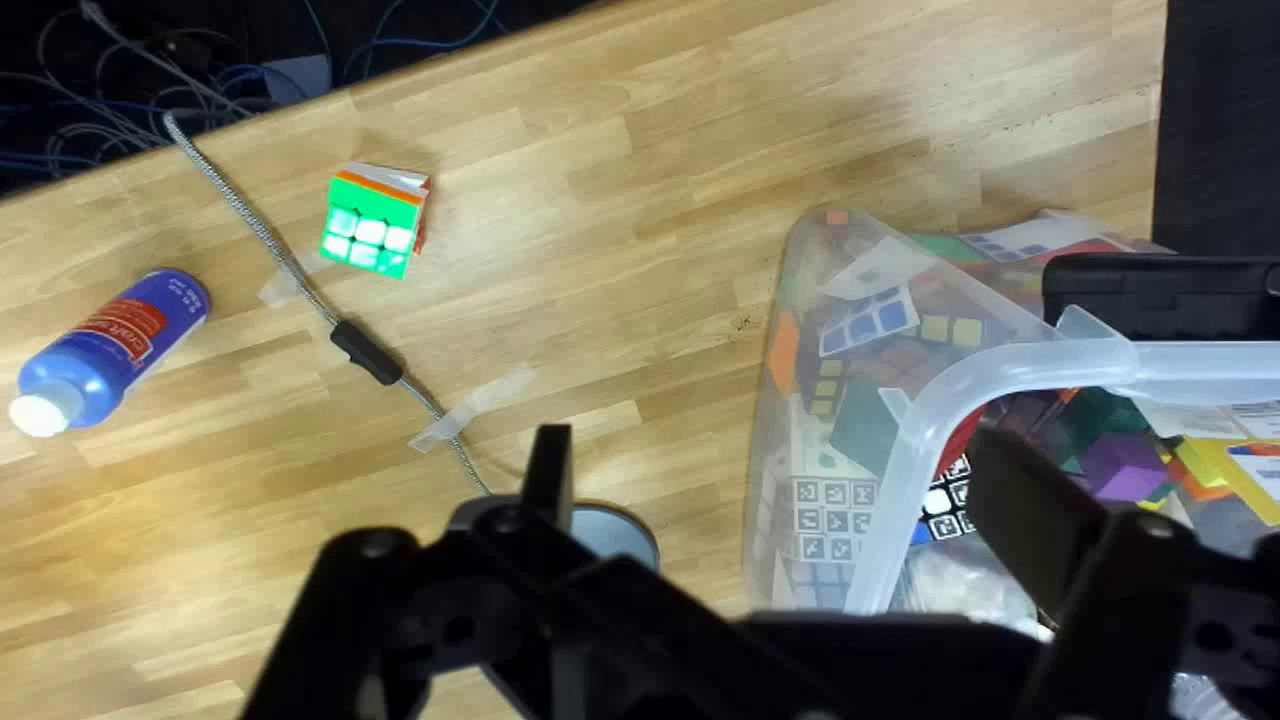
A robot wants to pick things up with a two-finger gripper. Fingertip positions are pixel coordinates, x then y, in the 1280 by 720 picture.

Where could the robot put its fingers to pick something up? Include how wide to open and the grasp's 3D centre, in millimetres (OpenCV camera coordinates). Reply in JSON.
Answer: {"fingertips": [[323, 196], [437, 232]], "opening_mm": 77, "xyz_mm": [-177, -102, 503]}

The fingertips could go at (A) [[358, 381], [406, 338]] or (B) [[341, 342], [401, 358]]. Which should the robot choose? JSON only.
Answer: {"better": "A", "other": "too_narrow"}

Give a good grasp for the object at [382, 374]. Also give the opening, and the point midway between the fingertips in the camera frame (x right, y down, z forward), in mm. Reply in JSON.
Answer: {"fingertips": [[339, 372], [401, 327]], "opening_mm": 66, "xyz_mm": [-213, -11, 576]}

